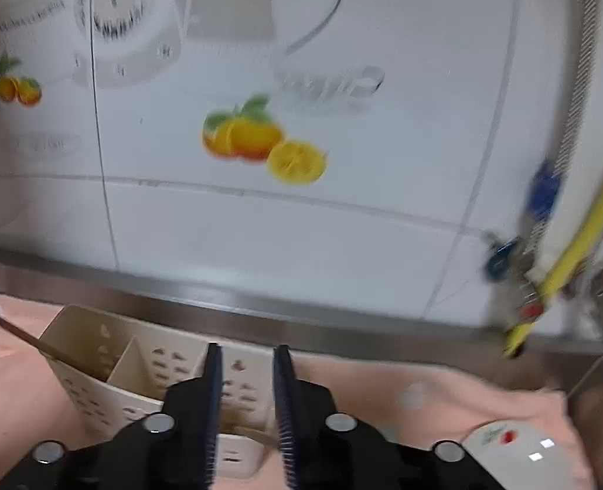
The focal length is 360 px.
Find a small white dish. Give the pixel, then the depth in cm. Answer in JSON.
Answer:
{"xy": [520, 470], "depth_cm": 31.1}

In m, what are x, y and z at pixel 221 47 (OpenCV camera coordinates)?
(-0.053, -0.147, 0.233)

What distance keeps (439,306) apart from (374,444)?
1.036 feet

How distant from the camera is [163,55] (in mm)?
235

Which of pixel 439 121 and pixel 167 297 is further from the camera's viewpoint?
pixel 167 297

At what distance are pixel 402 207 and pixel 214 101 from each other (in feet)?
0.570

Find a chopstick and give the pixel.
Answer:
(9, 329)

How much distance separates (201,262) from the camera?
1.116ft

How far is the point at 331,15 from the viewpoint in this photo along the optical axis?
217 millimetres

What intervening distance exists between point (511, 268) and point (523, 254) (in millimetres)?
18

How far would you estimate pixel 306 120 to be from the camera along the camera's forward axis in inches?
10.32

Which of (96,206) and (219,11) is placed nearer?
(219,11)

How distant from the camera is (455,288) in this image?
1.113ft

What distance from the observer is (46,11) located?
203 millimetres

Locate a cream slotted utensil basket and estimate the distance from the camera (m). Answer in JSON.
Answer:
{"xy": [127, 377], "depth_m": 0.262}

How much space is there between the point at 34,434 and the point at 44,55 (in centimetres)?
38.7

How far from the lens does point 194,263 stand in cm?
34.2

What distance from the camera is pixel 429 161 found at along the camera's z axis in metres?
0.273

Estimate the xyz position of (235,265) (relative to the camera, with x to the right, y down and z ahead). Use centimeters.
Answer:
(-6.3, 2.0, 34.1)
